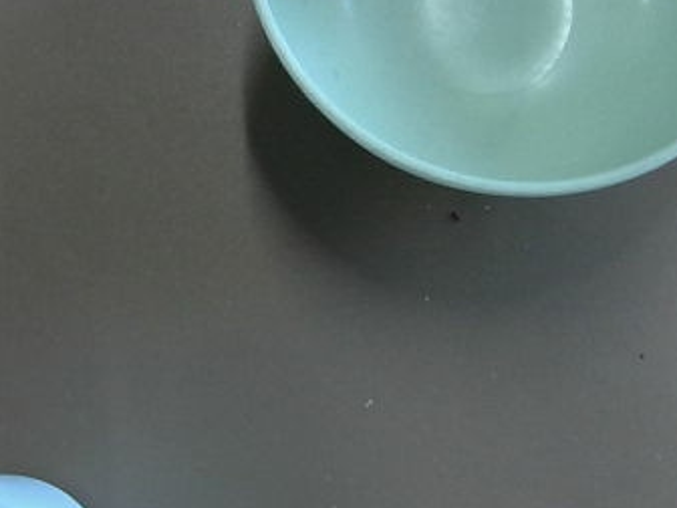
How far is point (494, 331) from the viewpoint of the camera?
10.51 inches

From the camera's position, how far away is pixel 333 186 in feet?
0.89

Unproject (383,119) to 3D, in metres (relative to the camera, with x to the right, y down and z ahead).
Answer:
(0.012, -0.035, 0.244)

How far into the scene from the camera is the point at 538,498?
0.26 meters

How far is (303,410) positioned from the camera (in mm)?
264

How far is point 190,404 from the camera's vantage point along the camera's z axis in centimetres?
26.3

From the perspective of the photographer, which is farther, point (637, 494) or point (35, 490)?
point (637, 494)

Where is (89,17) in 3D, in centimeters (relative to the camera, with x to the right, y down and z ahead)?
(-7.4, -7.1, 27.4)

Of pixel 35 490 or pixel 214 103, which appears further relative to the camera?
pixel 214 103

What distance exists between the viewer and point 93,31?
27.4 cm

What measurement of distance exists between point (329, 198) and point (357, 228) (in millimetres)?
12

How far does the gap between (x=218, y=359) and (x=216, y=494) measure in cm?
3.7

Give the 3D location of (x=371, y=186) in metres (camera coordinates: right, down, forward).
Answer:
(0.010, -0.020, 0.271)

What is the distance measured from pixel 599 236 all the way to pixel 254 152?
0.10 m

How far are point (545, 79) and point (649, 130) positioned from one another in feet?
0.15

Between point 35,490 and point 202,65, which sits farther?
point 202,65

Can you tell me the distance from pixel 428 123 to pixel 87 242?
10.3 centimetres

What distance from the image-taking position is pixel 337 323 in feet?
0.87

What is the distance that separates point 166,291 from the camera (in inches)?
10.48

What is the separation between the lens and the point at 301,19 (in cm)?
23.5
